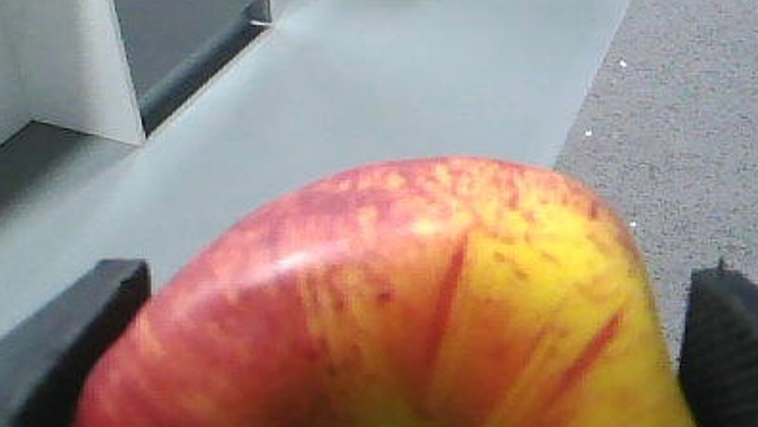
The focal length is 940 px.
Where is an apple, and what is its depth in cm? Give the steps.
Pixel: (391, 301)
Opposite edges: (92, 371), (674, 371)
Span in the image = 674 - 92 = 582 px
Physical span ~ 5.9 cm
Distance from the camera = focal length * physical span / span in the image = 940 * 5.9 / 582 = 9.5 cm
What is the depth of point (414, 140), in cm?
220.6
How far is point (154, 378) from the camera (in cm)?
9.2
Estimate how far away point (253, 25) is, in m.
2.656
